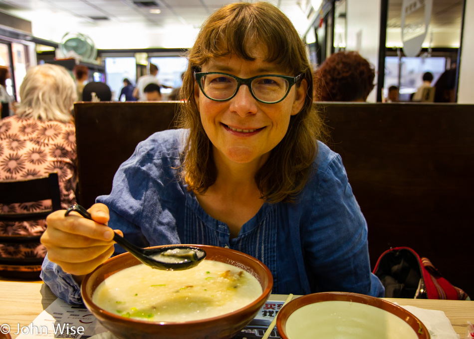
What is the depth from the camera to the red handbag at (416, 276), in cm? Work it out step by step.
Edges: (384, 295), (470, 298)
Real size across the view ≈ 33.3 cm
Apparent size = √((470 - 384)² + (298 - 295)²) = 86 px
Focal length ≈ 350 px
Distance from the camera = focal length · real size / apparent size = 350 · 33.3 / 86 = 135.5 cm
